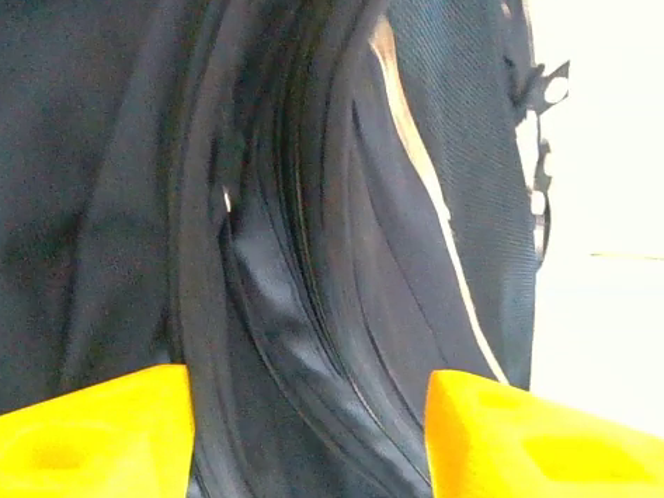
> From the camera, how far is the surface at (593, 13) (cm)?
54.7 cm
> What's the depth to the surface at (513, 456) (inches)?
2.6 in
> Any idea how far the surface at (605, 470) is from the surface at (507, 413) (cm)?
1.3 cm
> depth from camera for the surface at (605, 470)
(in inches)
2.7 in
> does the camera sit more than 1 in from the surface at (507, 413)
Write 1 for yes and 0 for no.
1
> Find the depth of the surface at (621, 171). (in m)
0.735 m
